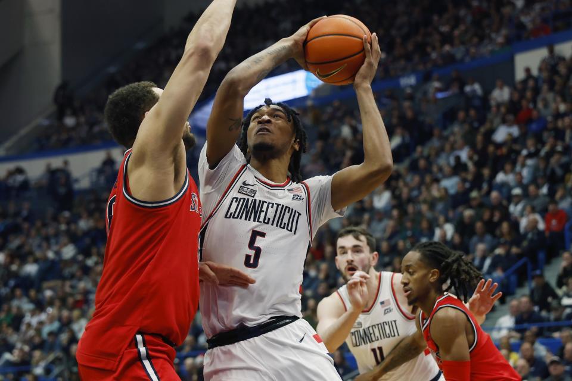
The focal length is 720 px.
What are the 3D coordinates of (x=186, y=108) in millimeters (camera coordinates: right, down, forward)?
(-412, -340, 2967)

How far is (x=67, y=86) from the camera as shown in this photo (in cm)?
2653

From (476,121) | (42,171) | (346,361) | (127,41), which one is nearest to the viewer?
(346,361)

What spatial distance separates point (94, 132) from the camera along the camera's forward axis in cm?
2475

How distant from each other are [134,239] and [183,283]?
285 mm

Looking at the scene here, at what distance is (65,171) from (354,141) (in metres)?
10.2

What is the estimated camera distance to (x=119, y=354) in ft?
9.68

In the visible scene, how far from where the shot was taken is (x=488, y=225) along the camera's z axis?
453 inches

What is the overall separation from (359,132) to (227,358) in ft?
47.1

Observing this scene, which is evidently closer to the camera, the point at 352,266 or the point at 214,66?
the point at 352,266

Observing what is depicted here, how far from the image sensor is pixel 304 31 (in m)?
4.08

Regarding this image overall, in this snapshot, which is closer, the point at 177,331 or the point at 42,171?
the point at 177,331

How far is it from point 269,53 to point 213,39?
0.71 m

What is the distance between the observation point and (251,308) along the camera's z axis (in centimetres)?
356

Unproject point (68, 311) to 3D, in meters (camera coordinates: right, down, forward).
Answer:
(-4.87, 2.71, 16.09)

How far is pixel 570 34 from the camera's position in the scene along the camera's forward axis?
15539 mm

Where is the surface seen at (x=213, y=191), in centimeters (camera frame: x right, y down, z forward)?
(-39, 0, 379)

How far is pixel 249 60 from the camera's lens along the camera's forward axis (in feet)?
12.4

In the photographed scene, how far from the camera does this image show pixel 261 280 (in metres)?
3.58

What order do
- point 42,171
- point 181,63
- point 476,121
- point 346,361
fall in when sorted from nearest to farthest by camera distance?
point 181,63 < point 346,361 < point 476,121 < point 42,171

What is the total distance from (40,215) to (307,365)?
21045 mm

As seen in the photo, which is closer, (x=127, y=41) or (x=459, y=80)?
(x=459, y=80)

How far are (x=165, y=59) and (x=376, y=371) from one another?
22.8m
